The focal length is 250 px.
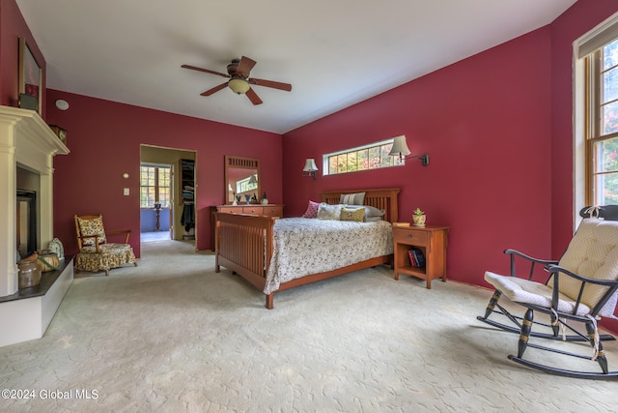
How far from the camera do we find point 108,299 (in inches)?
102

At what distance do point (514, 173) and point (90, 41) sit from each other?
469 cm

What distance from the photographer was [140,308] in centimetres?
238

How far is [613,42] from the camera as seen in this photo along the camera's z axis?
6.29 ft

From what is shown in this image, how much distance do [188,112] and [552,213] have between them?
5.55 meters

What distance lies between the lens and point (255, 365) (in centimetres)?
154

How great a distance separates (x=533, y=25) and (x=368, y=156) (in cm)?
238

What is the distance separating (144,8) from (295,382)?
3145 mm

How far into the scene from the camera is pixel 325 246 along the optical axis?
2.82 metres

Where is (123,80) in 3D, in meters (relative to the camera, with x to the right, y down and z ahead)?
(-2.61, -1.76, 3.47)

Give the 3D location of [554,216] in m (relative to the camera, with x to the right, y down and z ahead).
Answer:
(2.34, 0.09, 2.35)

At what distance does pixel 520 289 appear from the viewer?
1.68m

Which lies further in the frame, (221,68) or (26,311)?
(221,68)

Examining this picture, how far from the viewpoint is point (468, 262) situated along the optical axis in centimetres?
299

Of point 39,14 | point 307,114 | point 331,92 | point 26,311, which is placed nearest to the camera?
point 26,311

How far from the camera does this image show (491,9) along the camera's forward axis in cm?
219

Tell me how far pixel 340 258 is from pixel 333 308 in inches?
27.7

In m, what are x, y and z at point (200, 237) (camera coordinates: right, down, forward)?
(-2.26, 0.64, 5.15)

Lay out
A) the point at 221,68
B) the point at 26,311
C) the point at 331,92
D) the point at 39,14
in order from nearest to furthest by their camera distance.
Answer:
the point at 26,311 < the point at 39,14 < the point at 221,68 < the point at 331,92

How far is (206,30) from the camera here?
7.98 ft

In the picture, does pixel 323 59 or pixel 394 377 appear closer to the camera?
pixel 394 377

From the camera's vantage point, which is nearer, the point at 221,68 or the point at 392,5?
the point at 392,5

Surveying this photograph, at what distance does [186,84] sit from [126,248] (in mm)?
2579
